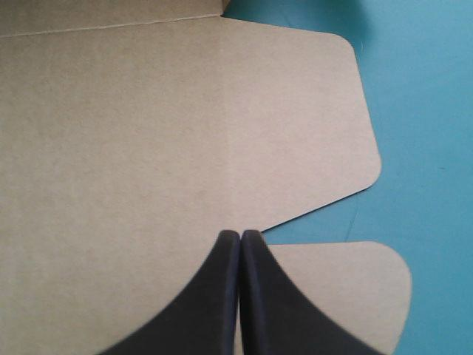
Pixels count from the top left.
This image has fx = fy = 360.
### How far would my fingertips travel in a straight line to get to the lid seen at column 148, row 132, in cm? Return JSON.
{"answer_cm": 14}

